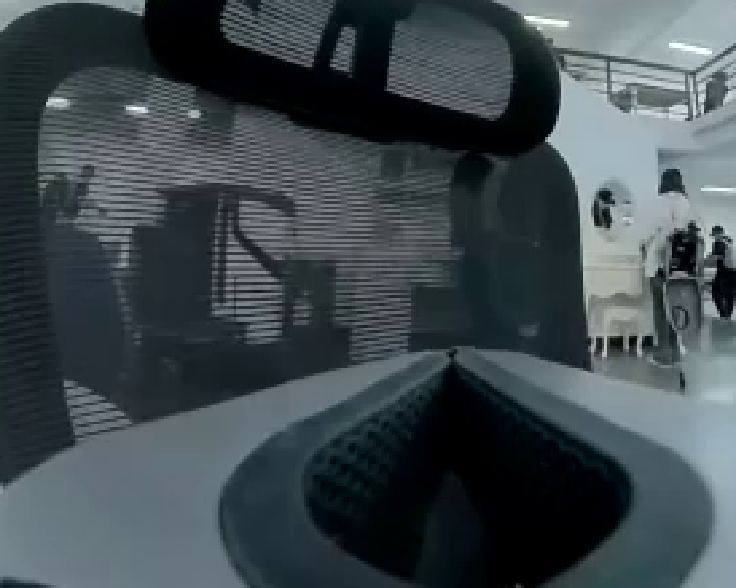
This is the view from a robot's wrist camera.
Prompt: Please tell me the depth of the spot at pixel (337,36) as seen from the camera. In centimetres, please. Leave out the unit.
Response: 25.5

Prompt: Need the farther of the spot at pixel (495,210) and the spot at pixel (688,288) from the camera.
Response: spot at pixel (688,288)

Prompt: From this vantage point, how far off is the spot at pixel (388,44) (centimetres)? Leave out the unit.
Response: 27.6

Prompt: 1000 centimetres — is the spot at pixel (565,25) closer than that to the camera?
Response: yes

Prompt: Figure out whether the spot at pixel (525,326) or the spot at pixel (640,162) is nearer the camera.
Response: spot at pixel (525,326)

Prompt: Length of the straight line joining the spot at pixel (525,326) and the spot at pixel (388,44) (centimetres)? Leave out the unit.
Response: 28.3

